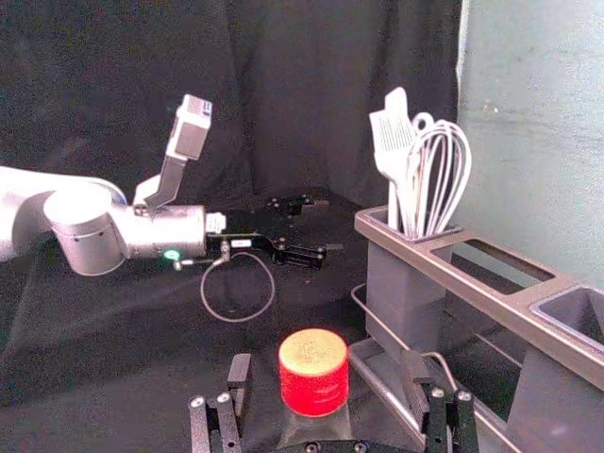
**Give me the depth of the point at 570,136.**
around 26.4 inches

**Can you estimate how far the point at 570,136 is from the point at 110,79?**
around 33.6 inches

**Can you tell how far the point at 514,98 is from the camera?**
around 29.3 inches

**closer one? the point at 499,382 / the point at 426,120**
the point at 426,120

